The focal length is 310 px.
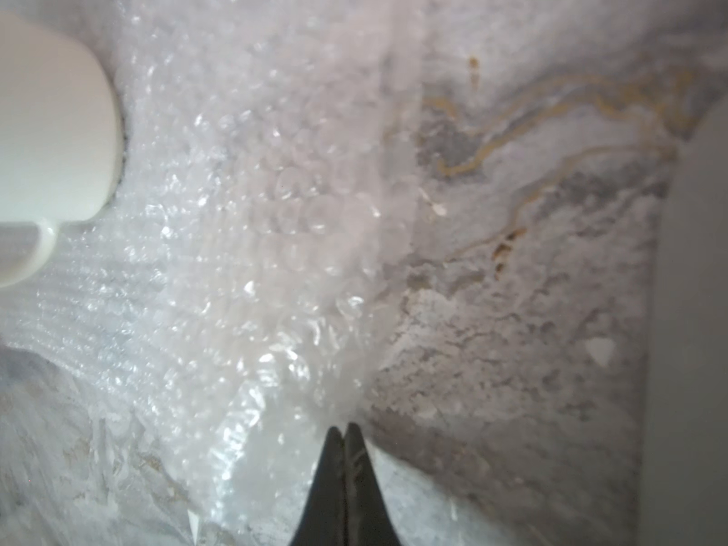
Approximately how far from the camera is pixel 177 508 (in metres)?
0.165

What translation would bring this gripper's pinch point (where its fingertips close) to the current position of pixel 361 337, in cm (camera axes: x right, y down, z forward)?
(0.4, -3.0, 0.3)

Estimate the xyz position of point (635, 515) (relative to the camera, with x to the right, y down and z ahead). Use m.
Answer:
(0.061, 0.051, 0.073)

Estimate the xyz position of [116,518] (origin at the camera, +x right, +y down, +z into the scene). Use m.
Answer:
(-0.173, 0.160, 0.205)

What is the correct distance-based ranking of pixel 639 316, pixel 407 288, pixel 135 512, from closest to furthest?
pixel 639 316, pixel 407 288, pixel 135 512

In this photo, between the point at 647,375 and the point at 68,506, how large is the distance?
0.399m

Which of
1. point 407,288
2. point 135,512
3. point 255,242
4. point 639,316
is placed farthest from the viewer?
point 135,512

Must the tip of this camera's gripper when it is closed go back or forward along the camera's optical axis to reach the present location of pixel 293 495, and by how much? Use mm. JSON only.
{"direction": "forward", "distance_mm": 25}

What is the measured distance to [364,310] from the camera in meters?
0.097

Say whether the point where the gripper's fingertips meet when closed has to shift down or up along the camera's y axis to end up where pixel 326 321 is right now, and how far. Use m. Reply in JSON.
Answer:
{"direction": "up", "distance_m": 0.034}

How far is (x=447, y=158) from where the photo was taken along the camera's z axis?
3.16 inches

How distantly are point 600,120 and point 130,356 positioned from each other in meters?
0.219

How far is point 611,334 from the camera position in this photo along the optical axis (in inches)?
2.77

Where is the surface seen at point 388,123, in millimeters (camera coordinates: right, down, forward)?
(6, -39, 85)

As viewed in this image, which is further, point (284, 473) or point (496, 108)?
point (284, 473)

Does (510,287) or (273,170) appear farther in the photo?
(273,170)

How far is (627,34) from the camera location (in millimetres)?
63

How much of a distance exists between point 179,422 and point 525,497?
0.153 meters

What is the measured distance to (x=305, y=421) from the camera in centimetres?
11.3

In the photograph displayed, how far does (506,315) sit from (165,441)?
0.597 ft

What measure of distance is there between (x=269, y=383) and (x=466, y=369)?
0.246 ft

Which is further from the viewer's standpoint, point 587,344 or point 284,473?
point 284,473

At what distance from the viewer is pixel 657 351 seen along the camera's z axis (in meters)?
0.067

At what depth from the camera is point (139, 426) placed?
17.3 cm

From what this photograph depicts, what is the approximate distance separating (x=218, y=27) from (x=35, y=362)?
31.0cm

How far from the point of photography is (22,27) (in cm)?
11.4

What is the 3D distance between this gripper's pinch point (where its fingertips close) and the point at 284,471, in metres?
0.045
